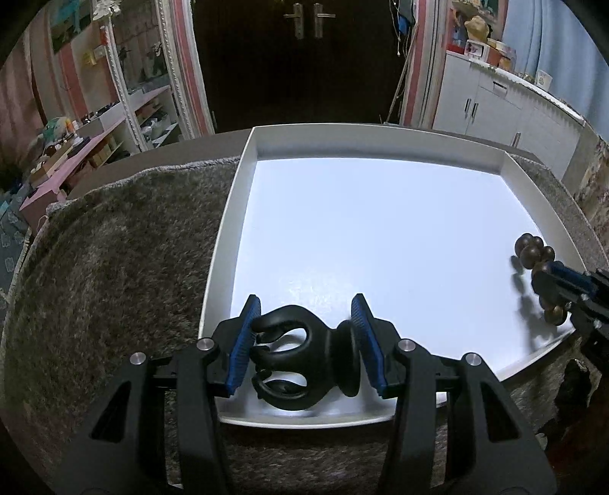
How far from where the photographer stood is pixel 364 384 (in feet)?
0.345

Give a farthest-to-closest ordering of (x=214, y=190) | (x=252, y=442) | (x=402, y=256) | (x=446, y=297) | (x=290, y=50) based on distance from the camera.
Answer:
(x=290, y=50)
(x=214, y=190)
(x=402, y=256)
(x=446, y=297)
(x=252, y=442)

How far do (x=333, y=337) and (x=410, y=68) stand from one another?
72.94 inches

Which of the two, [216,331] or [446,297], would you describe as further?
[446,297]

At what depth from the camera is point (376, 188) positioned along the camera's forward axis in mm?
202

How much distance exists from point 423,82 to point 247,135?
5.101 ft

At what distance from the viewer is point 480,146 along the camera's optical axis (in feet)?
0.712

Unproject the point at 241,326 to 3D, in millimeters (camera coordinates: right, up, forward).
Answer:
(-26, -35, 91)

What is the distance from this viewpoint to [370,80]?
133.7 centimetres

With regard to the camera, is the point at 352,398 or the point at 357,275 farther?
the point at 357,275

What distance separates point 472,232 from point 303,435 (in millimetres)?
201

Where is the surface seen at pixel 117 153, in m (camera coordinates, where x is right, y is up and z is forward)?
(-1.187, 0.571, 1.059)

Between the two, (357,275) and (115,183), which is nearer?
(357,275)

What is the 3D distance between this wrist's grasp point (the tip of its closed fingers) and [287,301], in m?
0.012

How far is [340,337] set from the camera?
0.099 meters

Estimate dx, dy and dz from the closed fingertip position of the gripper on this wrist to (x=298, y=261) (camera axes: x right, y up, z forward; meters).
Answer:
(-0.003, 0.023, 0.025)

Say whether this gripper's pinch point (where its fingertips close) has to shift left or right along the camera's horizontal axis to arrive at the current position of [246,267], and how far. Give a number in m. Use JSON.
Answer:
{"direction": "left", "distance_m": 0.038}

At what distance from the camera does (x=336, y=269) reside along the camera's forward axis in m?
0.152

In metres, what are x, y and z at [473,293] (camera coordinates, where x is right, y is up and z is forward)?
(0.123, -0.036, 0.135)

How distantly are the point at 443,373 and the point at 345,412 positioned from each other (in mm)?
59

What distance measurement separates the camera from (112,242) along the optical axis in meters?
0.169

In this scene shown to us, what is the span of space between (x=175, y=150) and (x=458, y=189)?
36.0 centimetres

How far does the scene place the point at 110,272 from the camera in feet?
0.490

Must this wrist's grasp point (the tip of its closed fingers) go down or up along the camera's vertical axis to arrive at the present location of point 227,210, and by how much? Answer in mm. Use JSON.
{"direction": "up", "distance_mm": 55}

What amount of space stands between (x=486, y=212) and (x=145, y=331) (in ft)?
1.024

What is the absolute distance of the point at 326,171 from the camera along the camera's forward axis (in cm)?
21.8

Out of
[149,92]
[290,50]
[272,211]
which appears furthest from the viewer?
[149,92]
